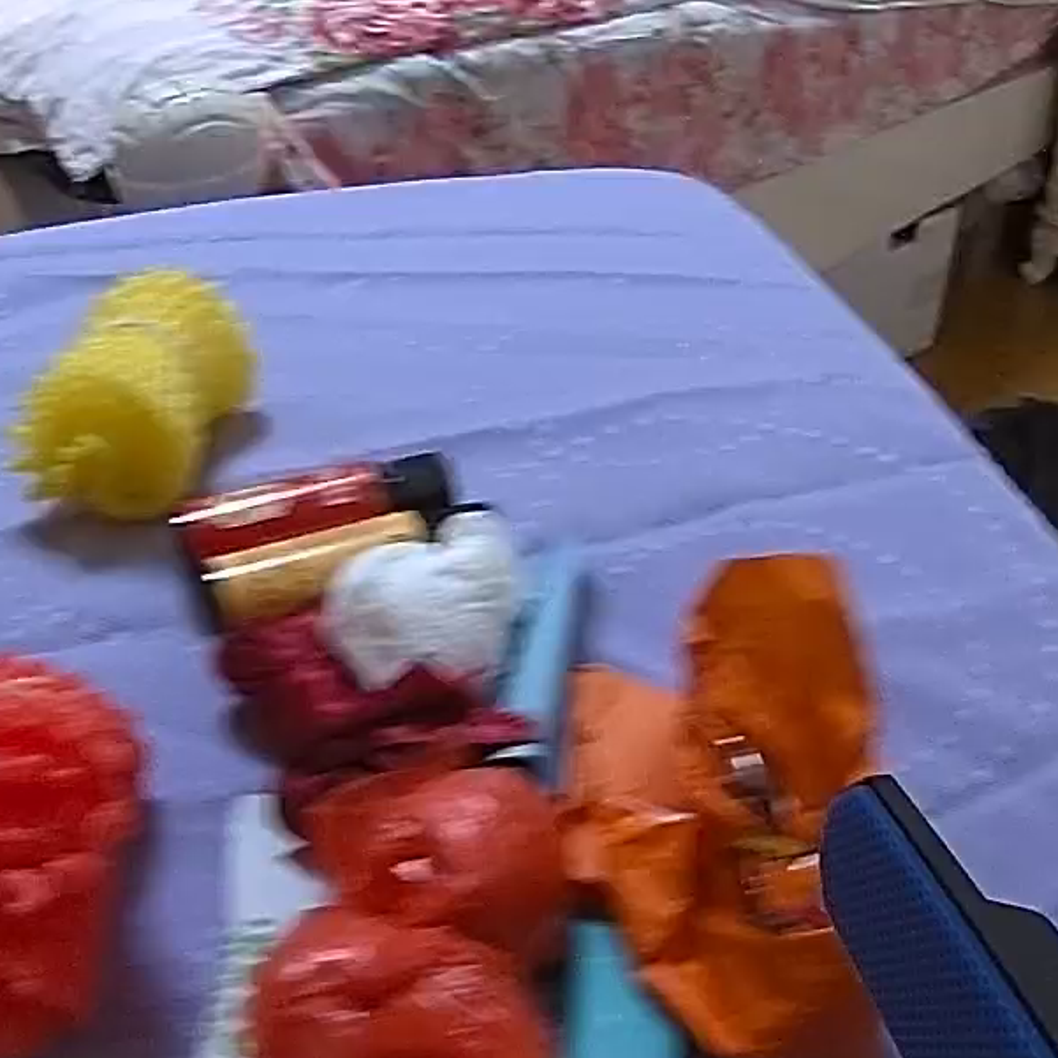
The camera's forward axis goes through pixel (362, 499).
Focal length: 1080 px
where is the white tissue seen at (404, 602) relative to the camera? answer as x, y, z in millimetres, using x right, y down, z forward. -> [4, 19, 208]
